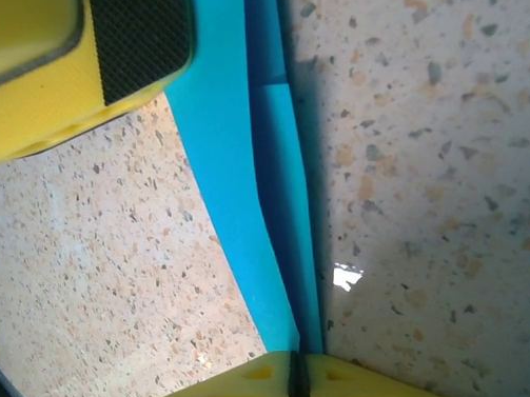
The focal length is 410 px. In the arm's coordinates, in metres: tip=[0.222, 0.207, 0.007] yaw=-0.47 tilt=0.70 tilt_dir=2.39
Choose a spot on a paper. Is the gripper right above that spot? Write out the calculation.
Paper: at (260, 205)
Spot straight below the gripper: (306, 367)
Error right in the picture ≈ -0.009 m
Error up in the picture ≈ 0.038 m
Picture right, in the arm's axes = (cos(yaw), sin(yaw)) = (cos(-0.47), sin(-0.47)) = (0.892, -0.453)
Picture up, in the arm's axes = (-sin(yaw), cos(yaw)) = (0.453, 0.892)
Move = error right × picture right + error up × picture up = -0.009 × (0.892, -0.453) + 0.038 × (0.453, 0.892) = (0.009, 0.038) m
New position = tip + move = (0.222, 0.207) + (0.009, 0.038) = (0.231, 0.245) m
Distance to move = √(0.009² + 0.038²) = 0.039 m
Lined up (within 0.02 m)? 0.039 ≥ 0.02, so no
